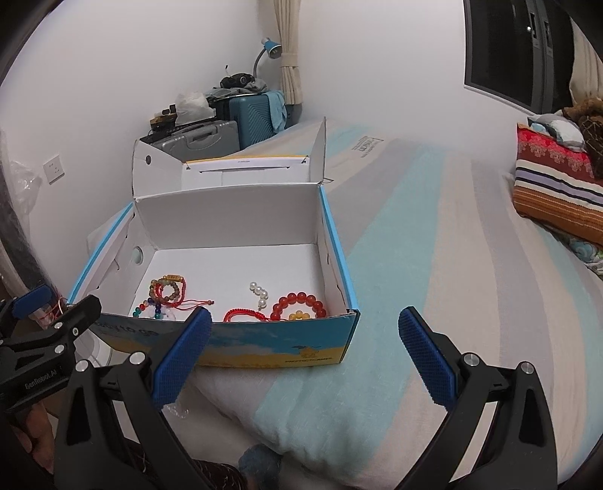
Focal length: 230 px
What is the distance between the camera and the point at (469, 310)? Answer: The point at (469, 310) has a depth from the camera of 11.8 inches.
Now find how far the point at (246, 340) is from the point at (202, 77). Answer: The point at (246, 340) lies at a distance from the point at (202, 77) of about 52.8 inches.
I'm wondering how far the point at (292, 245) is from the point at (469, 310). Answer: The straight-line distance between the point at (469, 310) and the point at (292, 245) is 12.9 inches.
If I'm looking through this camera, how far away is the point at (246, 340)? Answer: The estimated depth of the point at (246, 340) from the camera is 7.7 inches.
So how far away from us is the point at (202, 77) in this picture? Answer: Judging by eye, the point at (202, 77) is 36.3 inches from the camera.
